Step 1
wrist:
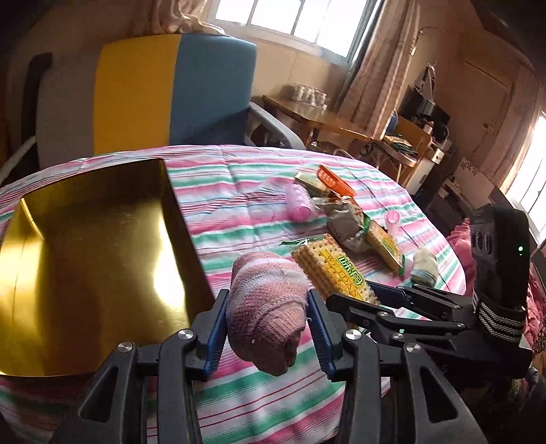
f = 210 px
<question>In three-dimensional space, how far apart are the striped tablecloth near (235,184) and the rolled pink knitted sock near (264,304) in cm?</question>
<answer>30.5 cm.</answer>
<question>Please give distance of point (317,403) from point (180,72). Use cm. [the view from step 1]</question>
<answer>106.8 cm.</answer>
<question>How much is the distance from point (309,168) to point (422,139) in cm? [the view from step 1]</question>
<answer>179.0 cm.</answer>
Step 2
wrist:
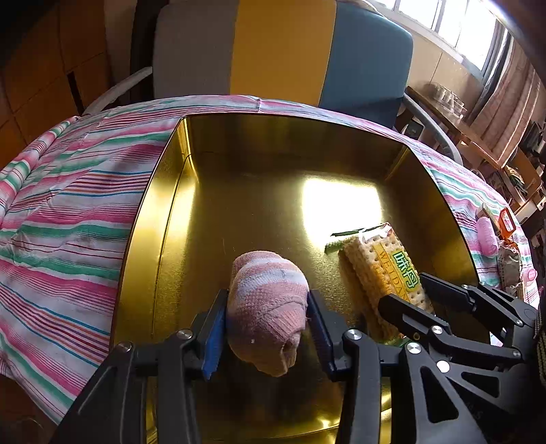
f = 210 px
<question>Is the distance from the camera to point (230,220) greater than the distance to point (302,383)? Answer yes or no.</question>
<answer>Yes.</answer>
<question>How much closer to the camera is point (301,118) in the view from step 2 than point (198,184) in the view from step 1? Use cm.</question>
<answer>14.6 cm.</answer>
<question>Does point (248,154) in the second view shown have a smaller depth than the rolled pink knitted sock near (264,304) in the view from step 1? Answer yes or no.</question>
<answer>No.</answer>
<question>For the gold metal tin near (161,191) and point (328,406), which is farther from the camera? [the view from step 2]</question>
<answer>The gold metal tin near (161,191).</answer>
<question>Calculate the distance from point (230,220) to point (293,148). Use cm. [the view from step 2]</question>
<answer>11.6 cm.</answer>
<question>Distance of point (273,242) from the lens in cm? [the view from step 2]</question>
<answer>17.2 cm.</answer>
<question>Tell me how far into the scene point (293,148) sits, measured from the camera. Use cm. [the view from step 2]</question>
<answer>22.3 cm.</answer>
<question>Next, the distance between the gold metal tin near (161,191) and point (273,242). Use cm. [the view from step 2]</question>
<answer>10.2 cm.</answer>
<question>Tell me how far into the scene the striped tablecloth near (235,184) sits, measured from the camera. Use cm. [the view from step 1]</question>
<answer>36.5 cm.</answer>
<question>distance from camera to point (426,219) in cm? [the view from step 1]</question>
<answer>51.5 cm.</answer>
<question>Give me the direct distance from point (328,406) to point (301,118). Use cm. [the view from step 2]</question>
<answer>25.8 cm.</answer>
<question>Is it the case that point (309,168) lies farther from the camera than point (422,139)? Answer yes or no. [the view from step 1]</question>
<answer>No.</answer>
